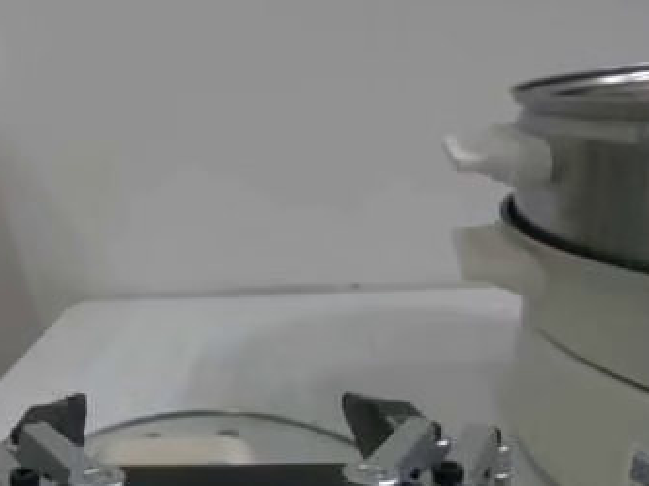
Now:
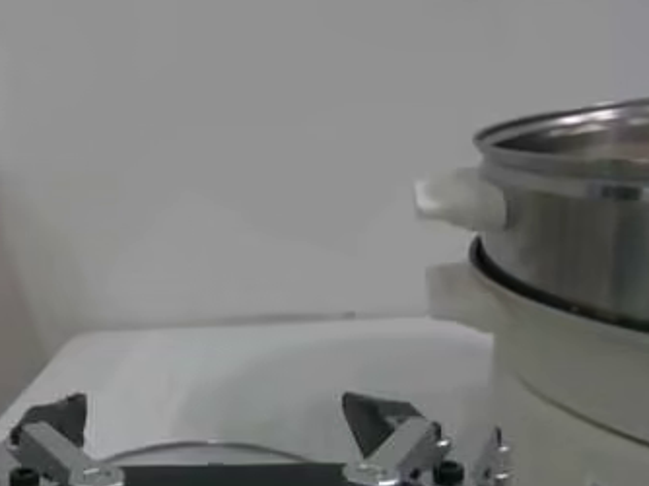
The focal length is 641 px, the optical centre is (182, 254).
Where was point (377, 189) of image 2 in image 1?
[388, 158]
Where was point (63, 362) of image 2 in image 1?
[59, 333]
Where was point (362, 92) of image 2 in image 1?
[375, 56]
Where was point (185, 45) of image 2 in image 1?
[193, 3]
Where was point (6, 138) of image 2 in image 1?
[3, 98]
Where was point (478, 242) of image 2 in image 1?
[511, 201]
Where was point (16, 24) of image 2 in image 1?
out of view
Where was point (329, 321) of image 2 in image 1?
[333, 294]
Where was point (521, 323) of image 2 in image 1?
[562, 283]
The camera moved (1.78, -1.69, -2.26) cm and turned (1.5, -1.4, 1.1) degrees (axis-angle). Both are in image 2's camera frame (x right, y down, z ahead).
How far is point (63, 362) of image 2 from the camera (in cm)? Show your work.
In image 1: (59, 333)
Lens distortion: small
Without the rotation = (59, 333) rotated by (-1.5, 1.4, -1.1) degrees = (76, 352)
Shift in x = 76 - 63 = 13 px
Pixels from centre = 76 - 182 = -106 px
Depth = (focal length * move right - pixels from centre * move ahead) / shift = (641 * 1.78 - (-106) * (-2.26)) / 13 = (1140.98 - 239.56) / 13 = 901.42 / 13 = 69.3 cm
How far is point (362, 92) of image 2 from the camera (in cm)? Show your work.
In image 1: (375, 56)
Lens distortion: small
Without the rotation = (375, 56) rotated by (-1.5, 1.4, -1.1) degrees = (387, 69)
Shift in x = 387 - 362 = 25 px
Pixels from centre = 387 - 182 = 205 px
Depth = (focal length * move right - pixels from centre * move ahead) / shift = (641 * 1.78 - 205 * (-2.26)) / 25 = (1140.98 - (-463.3)) / 25 = 1604.28 / 25 = 64.2 cm
